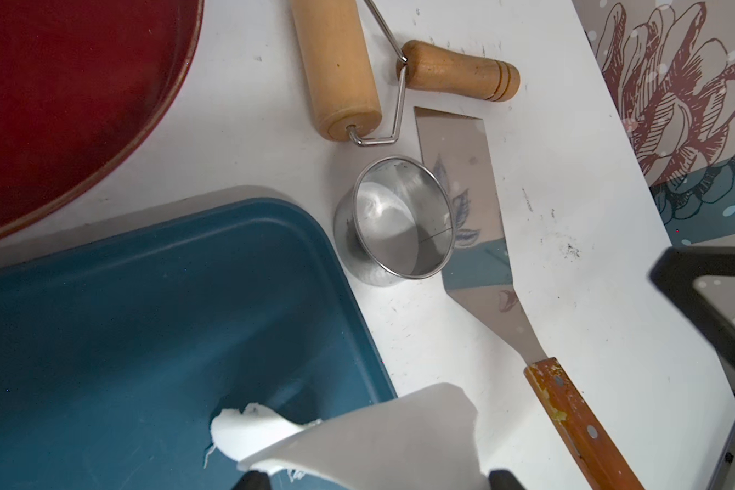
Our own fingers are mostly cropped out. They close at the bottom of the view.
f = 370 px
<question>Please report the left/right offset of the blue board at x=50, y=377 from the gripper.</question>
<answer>left 133 millimetres</answer>
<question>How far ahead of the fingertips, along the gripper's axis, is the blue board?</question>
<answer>roughly 53 millimetres</answer>
